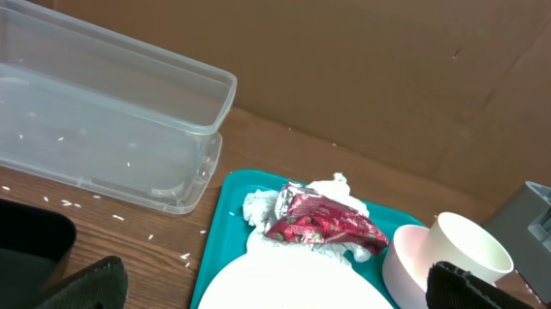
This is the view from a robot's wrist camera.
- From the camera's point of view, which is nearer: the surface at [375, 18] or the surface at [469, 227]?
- The surface at [469, 227].
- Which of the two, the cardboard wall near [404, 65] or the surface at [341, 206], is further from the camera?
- The cardboard wall near [404, 65].
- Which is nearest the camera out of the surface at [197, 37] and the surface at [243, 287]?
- The surface at [243, 287].
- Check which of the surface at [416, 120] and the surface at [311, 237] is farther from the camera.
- The surface at [416, 120].
